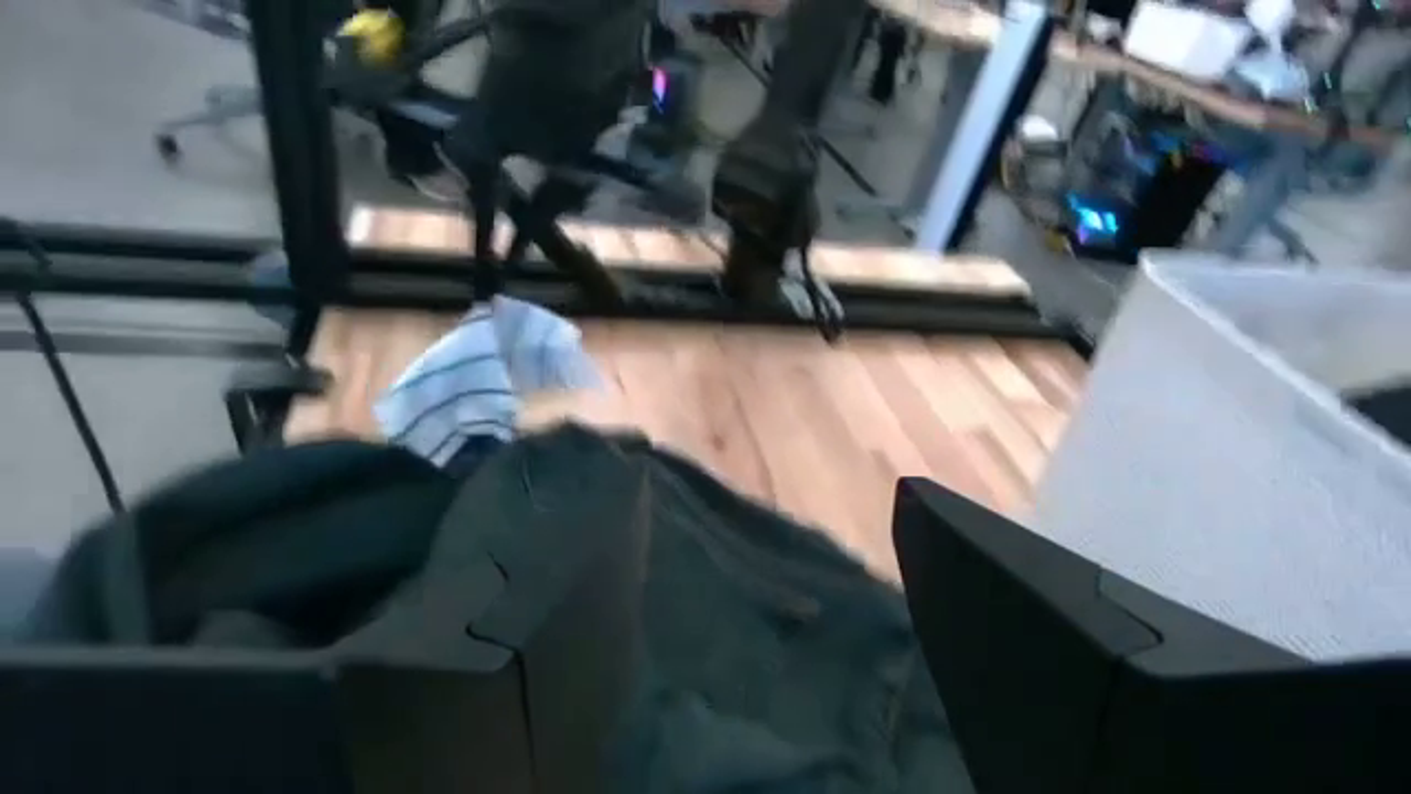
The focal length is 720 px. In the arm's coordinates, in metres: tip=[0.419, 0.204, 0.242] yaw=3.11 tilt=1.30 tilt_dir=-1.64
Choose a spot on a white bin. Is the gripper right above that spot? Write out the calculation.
White bin: pixel (1226, 484)
Where the gripper would land: below the image
Offset right in the image ≈ 0.244 m
Offset up in the image ≈ 0.161 m
Image right, in the arm's axes = (cos(yaw), sin(yaw)) = (cos(3.11), sin(3.11)) = (-1.000, 0.032)
Image up, in the arm's axes = (-sin(yaw), cos(yaw)) = (-0.032, -1.000)
Move = offset right × image right + offset up × image up = 0.244 × (-1.000, 0.032) + 0.161 × (-0.032, -1.000) = (-0.249, -0.153) m
Target = tip + move = (0.419, 0.204) + (-0.249, -0.153) = (0.170, 0.051) m
Length of the move = √((-0.249)² + (-0.153)²) = 0.292 m
Lined up (within 0.02 m)? 0.292 ≥ 0.02, so no
